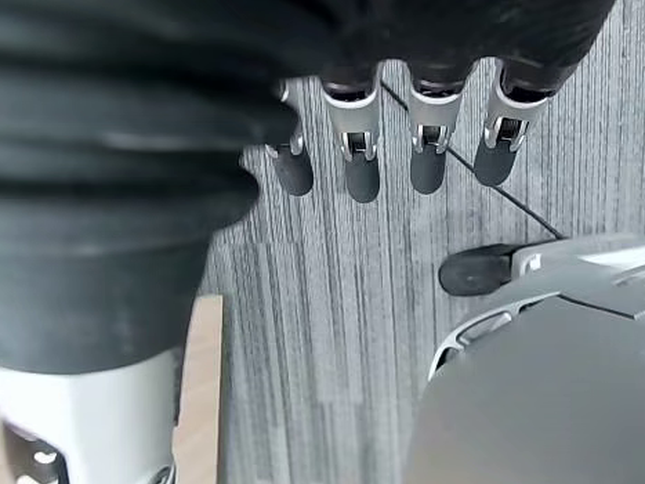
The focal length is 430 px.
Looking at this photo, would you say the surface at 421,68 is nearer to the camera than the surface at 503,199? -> Yes.
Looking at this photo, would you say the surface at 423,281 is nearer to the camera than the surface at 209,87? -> No.
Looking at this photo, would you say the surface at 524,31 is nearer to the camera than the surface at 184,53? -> No.
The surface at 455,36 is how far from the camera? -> Around 7.5 cm.
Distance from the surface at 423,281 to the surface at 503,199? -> Around 14.4 cm.
